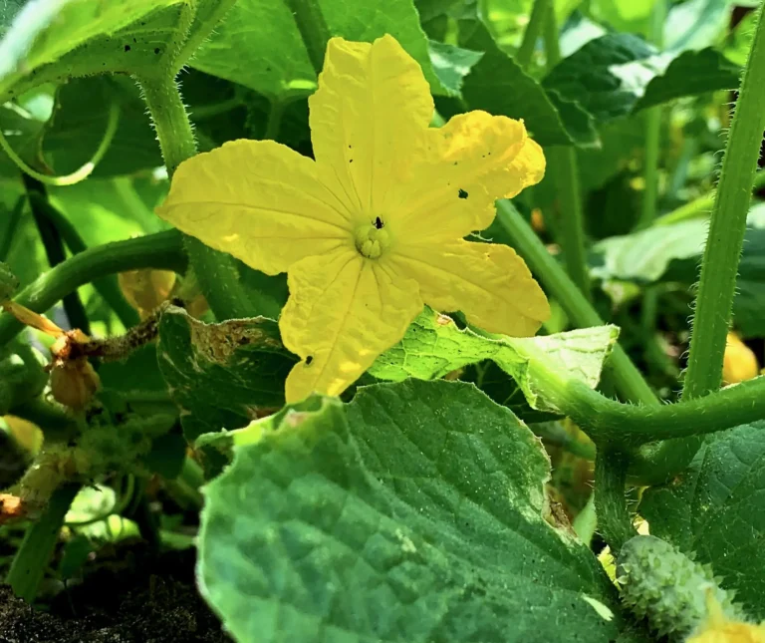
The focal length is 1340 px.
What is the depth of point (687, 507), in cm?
20.0
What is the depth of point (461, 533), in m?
0.176
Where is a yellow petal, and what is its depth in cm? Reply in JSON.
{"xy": [258, 205], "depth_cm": 18.6}
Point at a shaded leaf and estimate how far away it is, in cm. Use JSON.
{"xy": [396, 527], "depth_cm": 16.8}
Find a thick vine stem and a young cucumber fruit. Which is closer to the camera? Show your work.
Thick vine stem: pixel (174, 155), depth ~ 19.6 cm
Young cucumber fruit: pixel (669, 587), depth ~ 17.5 cm
Comparison: 17.5 < 19.6
Answer: young cucumber fruit
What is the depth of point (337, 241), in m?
0.195
